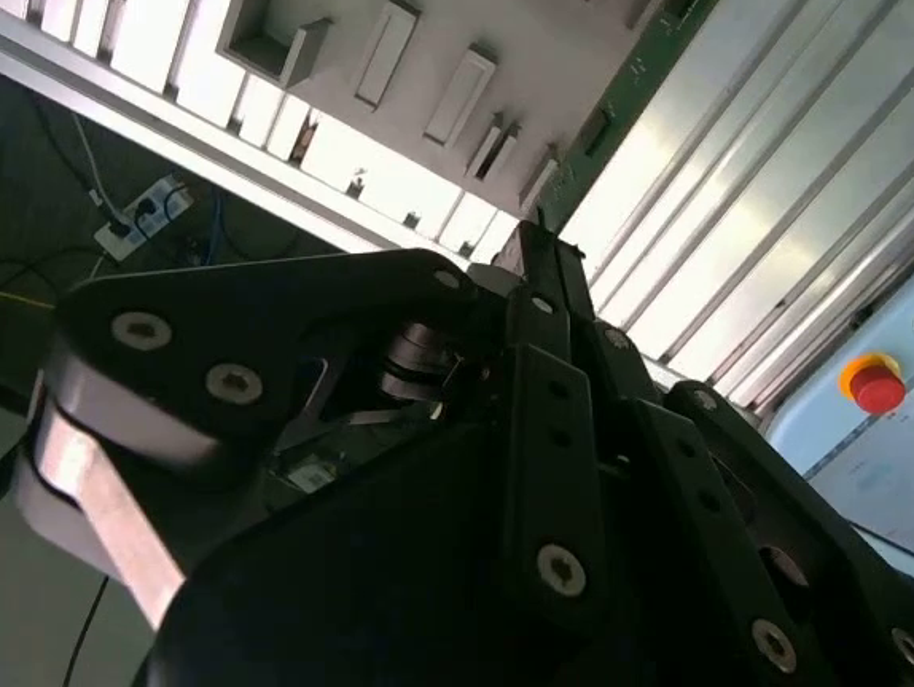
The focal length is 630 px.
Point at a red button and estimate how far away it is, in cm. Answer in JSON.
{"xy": [876, 388], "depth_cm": 38.2}
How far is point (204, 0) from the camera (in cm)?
34.2
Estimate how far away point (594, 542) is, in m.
0.071
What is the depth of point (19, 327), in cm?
151.1
